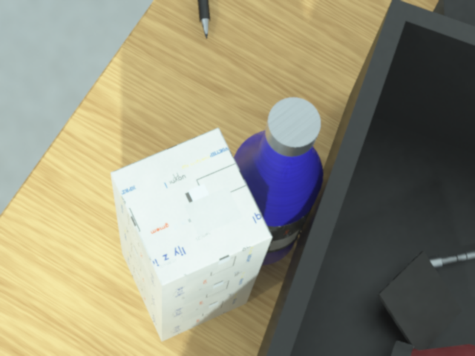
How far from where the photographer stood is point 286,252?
0.812m

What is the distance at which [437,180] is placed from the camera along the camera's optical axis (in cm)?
84.7

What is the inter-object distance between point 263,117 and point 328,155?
0.198 feet

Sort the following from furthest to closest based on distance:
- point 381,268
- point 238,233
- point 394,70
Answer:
1. point 381,268
2. point 394,70
3. point 238,233

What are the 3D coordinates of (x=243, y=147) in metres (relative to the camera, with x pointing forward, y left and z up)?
(0.692, -0.004, 0.020)

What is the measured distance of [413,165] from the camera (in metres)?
0.850

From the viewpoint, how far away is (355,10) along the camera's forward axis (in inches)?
35.07

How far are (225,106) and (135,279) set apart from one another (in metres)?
0.160

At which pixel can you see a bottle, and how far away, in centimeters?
(283, 171), 64.6 centimeters

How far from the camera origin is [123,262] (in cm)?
81.4

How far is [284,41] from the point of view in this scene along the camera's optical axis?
2.880ft

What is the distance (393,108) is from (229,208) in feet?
0.832

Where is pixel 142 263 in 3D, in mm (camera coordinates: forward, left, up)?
(676, 60, -54)

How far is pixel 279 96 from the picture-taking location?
86.3cm

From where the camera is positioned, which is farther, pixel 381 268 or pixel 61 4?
pixel 61 4

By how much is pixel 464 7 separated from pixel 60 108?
103.3 cm

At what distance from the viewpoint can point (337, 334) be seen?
805 millimetres

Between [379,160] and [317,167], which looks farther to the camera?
[379,160]
